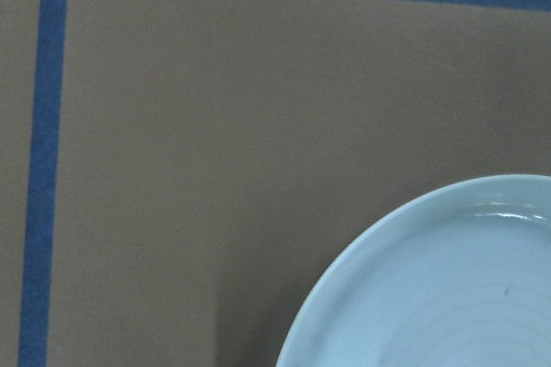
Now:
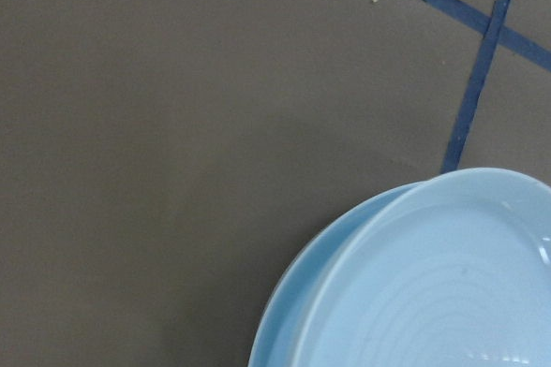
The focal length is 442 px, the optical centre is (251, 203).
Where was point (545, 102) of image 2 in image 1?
out of view
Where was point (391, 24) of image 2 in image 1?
out of view
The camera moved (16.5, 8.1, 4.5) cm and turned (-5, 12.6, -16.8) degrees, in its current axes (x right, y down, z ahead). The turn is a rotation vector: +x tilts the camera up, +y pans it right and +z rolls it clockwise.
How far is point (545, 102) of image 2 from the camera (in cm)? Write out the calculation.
In image 1: out of view, so can't triangulate
Depth ~ 24.6 cm
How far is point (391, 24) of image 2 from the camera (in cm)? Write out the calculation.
In image 1: out of view, so can't triangulate
Depth ~ 21.4 cm
